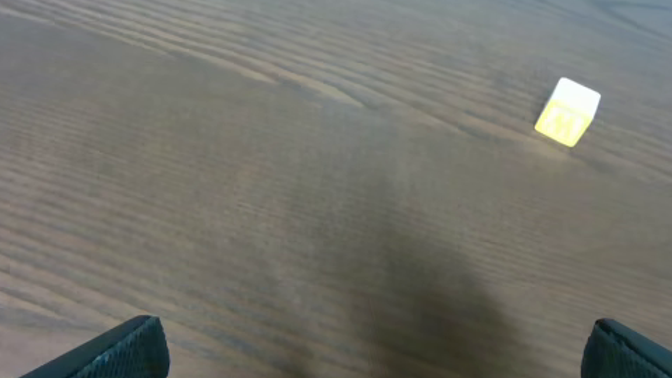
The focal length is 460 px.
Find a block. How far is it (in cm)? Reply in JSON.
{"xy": [571, 105], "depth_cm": 30.3}
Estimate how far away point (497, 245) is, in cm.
25.9
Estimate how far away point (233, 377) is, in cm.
19.3
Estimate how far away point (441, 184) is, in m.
0.28
